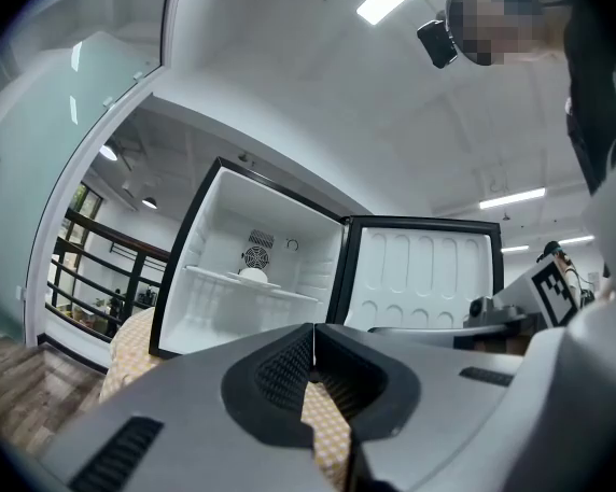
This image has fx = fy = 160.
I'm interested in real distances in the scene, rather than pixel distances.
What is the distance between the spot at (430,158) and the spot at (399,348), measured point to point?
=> Taking depth into account, the spot at (430,158) and the spot at (399,348) are 3.02 metres apart.
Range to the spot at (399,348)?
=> The spot at (399,348) has a depth from the camera of 0.07 metres.
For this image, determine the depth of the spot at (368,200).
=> From the viewpoint of this photo, the spot at (368,200) is 2.06 metres away.
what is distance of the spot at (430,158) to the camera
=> The distance between the lens and the spot at (430,158) is 2.00 metres.
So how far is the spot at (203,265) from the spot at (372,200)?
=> The estimated distance from the spot at (372,200) to the spot at (203,265) is 2.14 metres.
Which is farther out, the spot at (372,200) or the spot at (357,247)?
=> Comparing how far the spot at (372,200) and the spot at (357,247) are from the camera, the farther is the spot at (372,200).
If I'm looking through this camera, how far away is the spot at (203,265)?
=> The scene depth at the spot at (203,265) is 0.46 metres.
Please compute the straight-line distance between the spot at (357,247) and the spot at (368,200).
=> The segment joining the spot at (357,247) and the spot at (368,200) has a length of 1.87 metres.
